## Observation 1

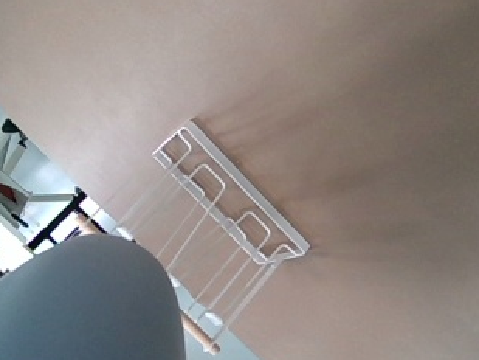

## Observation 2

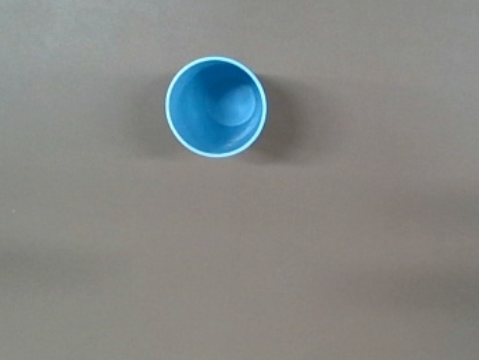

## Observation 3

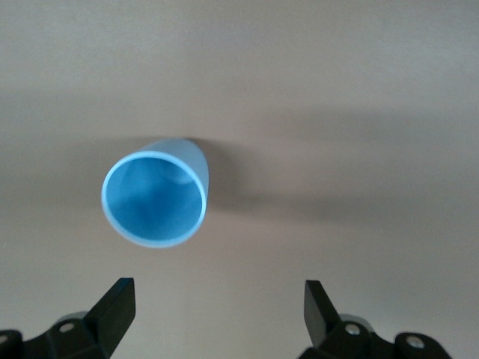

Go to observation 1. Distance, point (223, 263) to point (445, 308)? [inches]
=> 15.7 in
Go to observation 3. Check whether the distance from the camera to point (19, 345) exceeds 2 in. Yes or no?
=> Yes
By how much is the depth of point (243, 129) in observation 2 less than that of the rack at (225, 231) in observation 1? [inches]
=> 15.2 in
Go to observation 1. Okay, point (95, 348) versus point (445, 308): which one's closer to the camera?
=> Point (95, 348)
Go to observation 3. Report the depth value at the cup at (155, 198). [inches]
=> 11.3 in
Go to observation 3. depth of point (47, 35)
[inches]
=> 10.7 in
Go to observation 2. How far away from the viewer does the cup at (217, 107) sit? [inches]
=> 20.7 in
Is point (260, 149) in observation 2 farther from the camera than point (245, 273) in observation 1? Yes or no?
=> No
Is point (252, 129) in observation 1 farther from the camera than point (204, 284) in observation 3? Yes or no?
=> Yes
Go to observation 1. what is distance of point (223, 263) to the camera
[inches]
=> 38.8 in
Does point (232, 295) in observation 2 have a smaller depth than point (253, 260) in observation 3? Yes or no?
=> No
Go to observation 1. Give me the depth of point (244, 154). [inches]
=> 28.6 in
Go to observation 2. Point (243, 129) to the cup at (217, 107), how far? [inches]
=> 1.4 in
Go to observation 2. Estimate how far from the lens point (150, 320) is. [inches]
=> 22.5 in
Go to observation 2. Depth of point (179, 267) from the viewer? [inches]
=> 22.0 in
